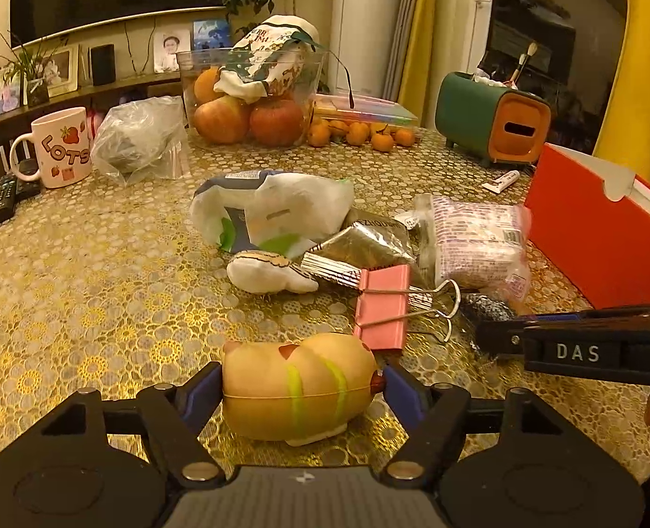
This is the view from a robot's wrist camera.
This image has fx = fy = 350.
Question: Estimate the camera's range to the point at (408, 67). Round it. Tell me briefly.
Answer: I'd estimate 143 cm.

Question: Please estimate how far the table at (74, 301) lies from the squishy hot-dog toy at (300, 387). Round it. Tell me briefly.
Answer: It comes to 20 cm.

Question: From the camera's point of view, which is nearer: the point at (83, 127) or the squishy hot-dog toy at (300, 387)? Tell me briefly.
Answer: The squishy hot-dog toy at (300, 387) is in front.

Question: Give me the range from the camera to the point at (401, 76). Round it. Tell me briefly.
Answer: Around 147 cm.

